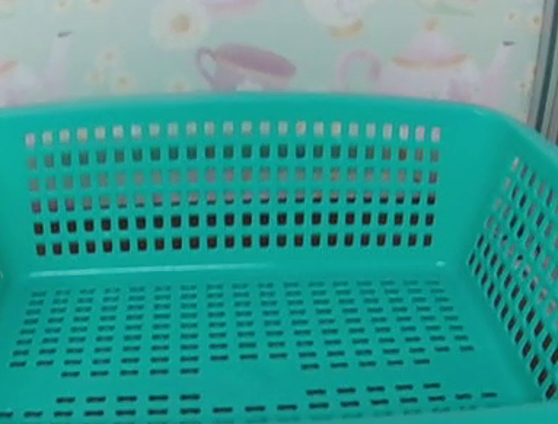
Checking: how far is the point at (8,35) from the point at (399,284)? [meters]
=> Roughly 0.308 m
Give me the range from the camera to the point at (28,48). [meters]
=> Roughly 0.388 m
Which is closer to where the photo was taken from, the point at (431,41) or the point at (399,284)?
=> The point at (399,284)
The point at (112,22) is how far from the camera? [meters]
=> Roughly 0.393 m
Camera distance of the point at (8,35)? [meters]
=> Roughly 0.380 m
In this picture, how far from the camera is the point at (312,283)? [meters]
=> Roughly 0.365 m
